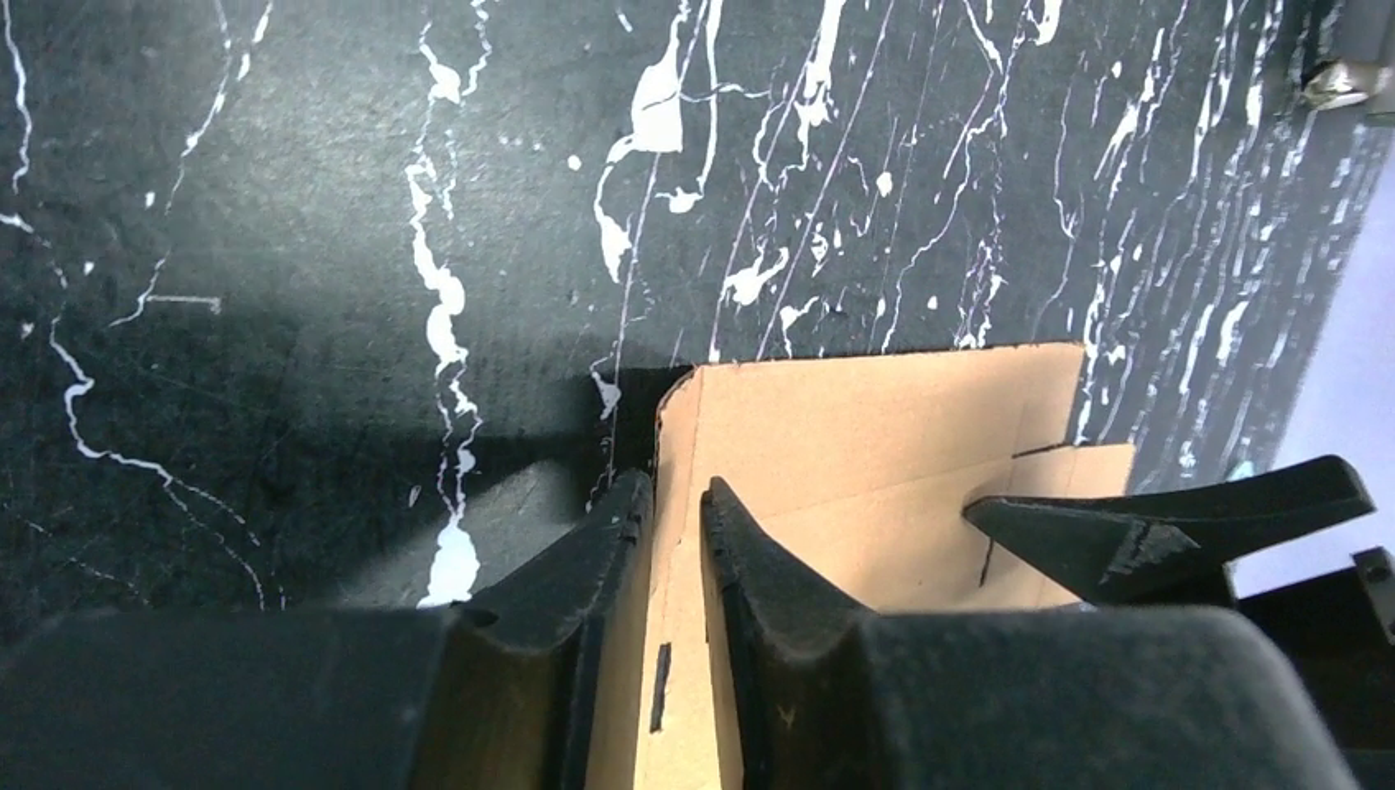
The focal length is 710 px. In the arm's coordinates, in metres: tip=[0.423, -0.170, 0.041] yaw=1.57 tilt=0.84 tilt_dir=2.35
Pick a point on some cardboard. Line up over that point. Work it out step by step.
Cardboard: pixel (854, 445)
Where the gripper would land: (609, 450)
Offset right in the image ~ 0.090 m
Offset up in the image ~ -0.021 m
Image right, in the arm's axes = (cos(yaw), sin(yaw)) = (cos(1.57), sin(1.57)) = (0.001, 1.000)
Image up, in the arm's axes = (-sin(yaw), cos(yaw)) = (-1.000, 0.001)
Move = offset right * image right + offset up * image up = 0.090 * (0.001, 1.000) + (-0.021) * (-1.000, 0.001) = (0.021, 0.090) m
Goal = tip + move = (0.423, -0.170) + (0.021, 0.090) = (0.444, -0.080) m
Distance to move = sqrt(0.021**2 + 0.090**2) = 0.092 m
Lined up before the move (within 0.02 m)? 0.092 >= 0.02, so no
